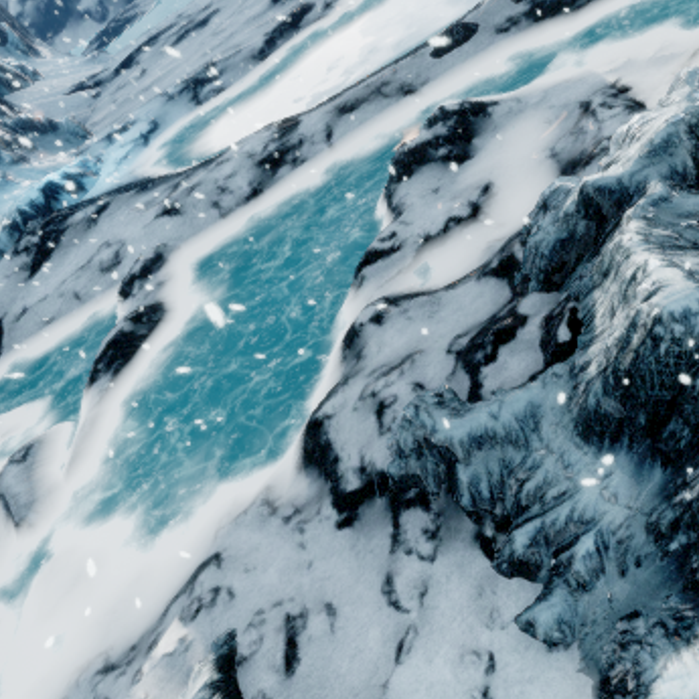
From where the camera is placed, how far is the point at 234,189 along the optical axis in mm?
11051

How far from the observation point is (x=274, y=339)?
7.99 meters

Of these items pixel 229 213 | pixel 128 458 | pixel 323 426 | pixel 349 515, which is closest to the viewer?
pixel 349 515

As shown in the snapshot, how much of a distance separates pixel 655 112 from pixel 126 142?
54.1ft

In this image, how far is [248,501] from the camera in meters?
5.75

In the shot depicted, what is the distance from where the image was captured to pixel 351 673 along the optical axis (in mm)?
3852

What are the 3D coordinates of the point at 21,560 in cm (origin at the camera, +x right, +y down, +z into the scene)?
(-337, 225, 743)

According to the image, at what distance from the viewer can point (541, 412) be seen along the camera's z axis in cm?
377

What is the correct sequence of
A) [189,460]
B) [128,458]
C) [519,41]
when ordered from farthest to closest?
1. [519,41]
2. [128,458]
3. [189,460]

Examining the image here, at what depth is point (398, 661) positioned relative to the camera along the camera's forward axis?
370cm

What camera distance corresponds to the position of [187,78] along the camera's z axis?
19.3m

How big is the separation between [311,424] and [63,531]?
11.3 ft

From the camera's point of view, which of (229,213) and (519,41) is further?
(229,213)

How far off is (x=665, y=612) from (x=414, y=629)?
1.52 m

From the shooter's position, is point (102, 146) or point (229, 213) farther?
point (102, 146)

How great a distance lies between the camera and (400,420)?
4368 millimetres

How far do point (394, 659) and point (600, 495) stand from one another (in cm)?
156

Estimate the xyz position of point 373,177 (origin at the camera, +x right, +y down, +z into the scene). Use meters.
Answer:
(0.42, -2.44, 9.45)

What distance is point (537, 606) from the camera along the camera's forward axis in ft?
11.0

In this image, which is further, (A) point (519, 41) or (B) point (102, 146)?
(B) point (102, 146)

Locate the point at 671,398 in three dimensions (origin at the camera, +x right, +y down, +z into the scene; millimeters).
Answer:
(1592, 241, 2971)

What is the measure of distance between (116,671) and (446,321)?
3625 mm

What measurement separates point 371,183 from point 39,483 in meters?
5.62
